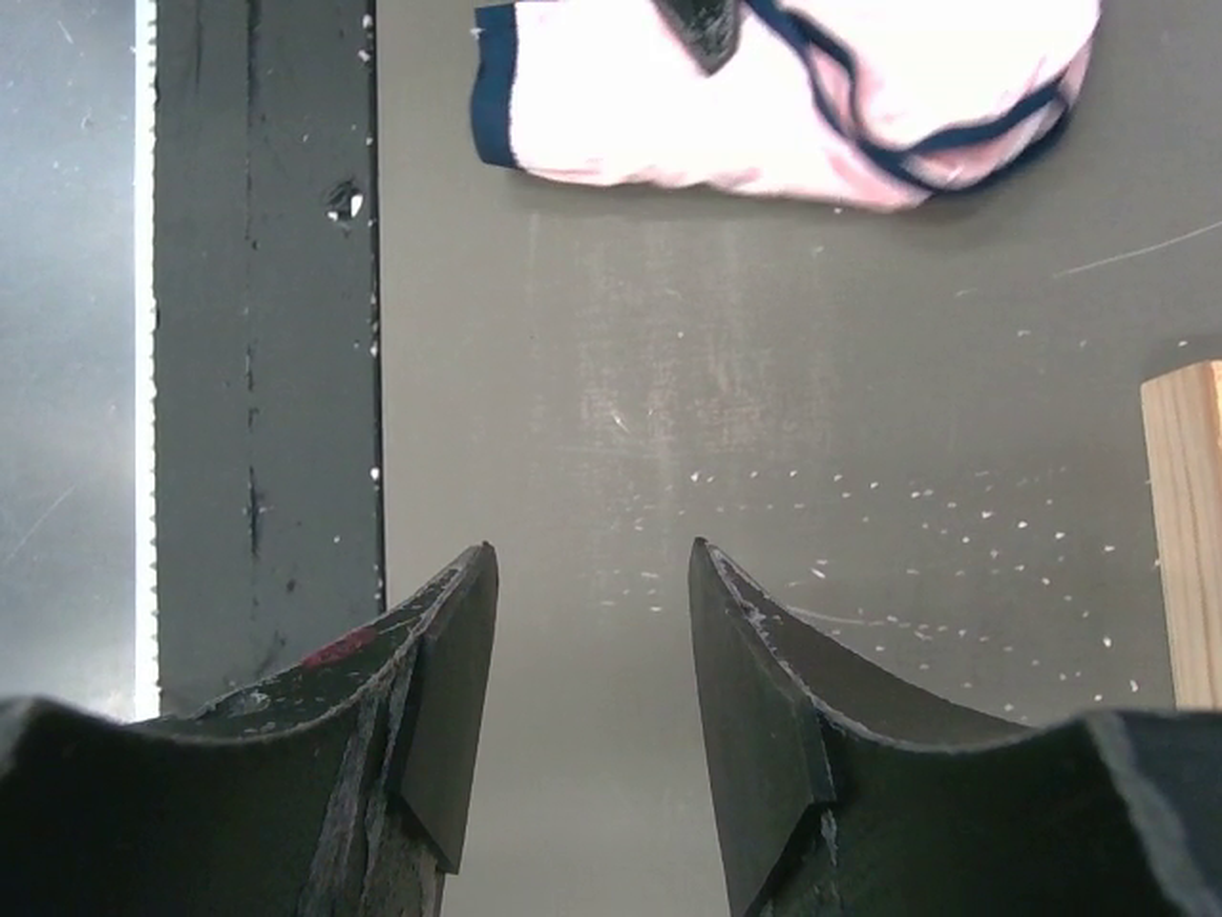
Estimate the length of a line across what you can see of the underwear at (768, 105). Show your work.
Physical span ≈ 22.2 cm
Edge pixels: (470, 105), (1074, 105)
Span in pixels = 1074 − 470 = 604 px
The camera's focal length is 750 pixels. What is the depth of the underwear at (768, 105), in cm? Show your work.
Distance = focal length × physical span ÷ span in pixels = 750 × 22.2 ÷ 604 = 27.6 cm
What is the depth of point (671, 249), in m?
0.29
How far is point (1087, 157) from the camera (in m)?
0.25
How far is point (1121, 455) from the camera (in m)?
0.25
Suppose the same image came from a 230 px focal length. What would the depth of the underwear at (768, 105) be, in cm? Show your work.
Distance = focal length × physical span ÷ span in pixels = 230 × 22.2 ÷ 604 = 8.5 cm
